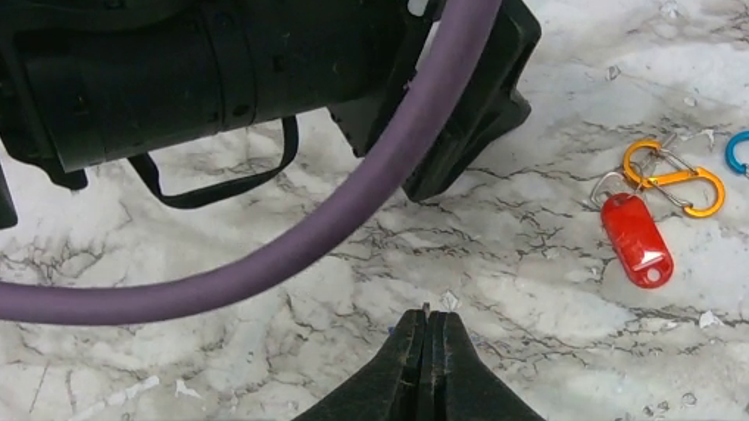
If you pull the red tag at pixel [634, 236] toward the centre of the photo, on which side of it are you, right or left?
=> left
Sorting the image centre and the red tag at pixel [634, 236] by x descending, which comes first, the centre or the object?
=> the object
